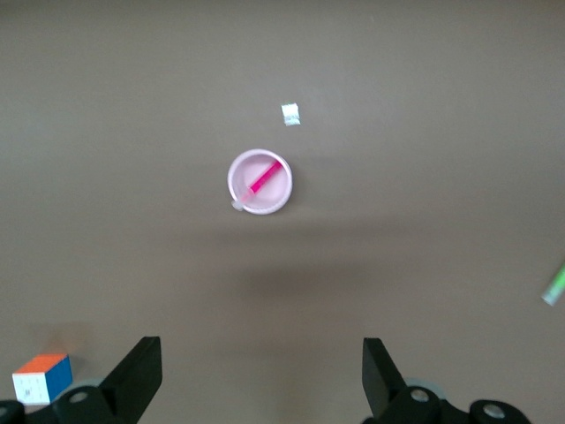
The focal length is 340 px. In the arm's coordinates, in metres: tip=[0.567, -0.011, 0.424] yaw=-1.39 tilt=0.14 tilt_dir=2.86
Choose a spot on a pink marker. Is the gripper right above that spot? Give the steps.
Pink marker: pixel (258, 185)
Going straight down, the gripper lands at: (294, 200)
Gap right in the picture ≈ -0.052 m
Gap up in the picture ≈ 0.034 m
Picture right, in the arm's axes = (cos(yaw), sin(yaw)) = (cos(-1.39), sin(-1.39)) = (0.180, -0.984)
Picture up, in the arm's axes = (-sin(yaw), cos(yaw)) = (0.984, 0.180)
Move = gap right * picture right + gap up * picture up = -0.052 * (0.180, -0.984) + 0.034 * (0.984, 0.180) = (0.024, 0.057) m
Target = tip + move = (0.567, -0.011) + (0.024, 0.057) = (0.591, 0.046) m
Length of the move = sqrt(0.024^2 + 0.057^2) = 0.062 m
Lined up (within 0.02 m)? 0.062 >= 0.02, so no
